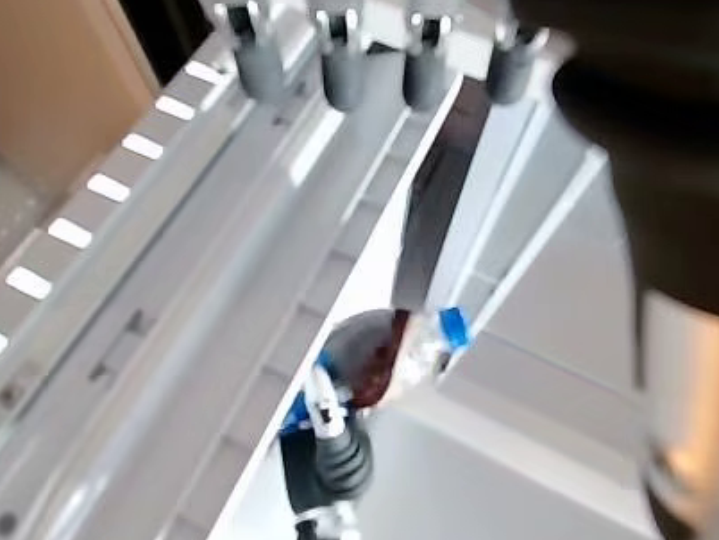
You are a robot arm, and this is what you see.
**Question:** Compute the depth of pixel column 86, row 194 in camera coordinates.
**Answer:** The camera is 30.5 centimeters from pixel column 86, row 194.

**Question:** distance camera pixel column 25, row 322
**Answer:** Pixel column 25, row 322 sits about 25.6 centimeters away.

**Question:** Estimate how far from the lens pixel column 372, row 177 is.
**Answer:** I'd say 28.6 centimeters.

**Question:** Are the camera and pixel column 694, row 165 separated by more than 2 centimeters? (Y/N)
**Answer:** Y

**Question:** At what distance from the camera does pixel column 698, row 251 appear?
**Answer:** Around 6.5 centimeters.

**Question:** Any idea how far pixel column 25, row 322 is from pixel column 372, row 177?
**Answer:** Around 16.8 centimeters.

